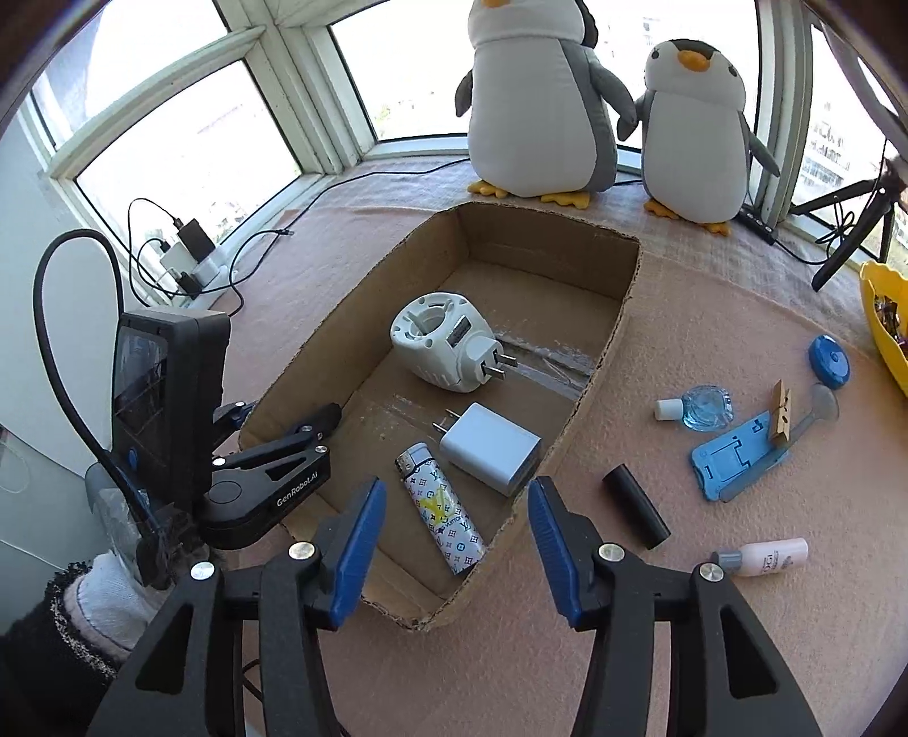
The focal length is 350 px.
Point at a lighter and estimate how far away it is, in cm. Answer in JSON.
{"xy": [458, 541], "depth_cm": 17.6}
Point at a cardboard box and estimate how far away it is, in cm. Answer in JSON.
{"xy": [550, 280], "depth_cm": 27.5}
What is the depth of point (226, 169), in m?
0.42
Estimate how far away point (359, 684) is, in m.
0.16
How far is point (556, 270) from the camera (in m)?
0.27
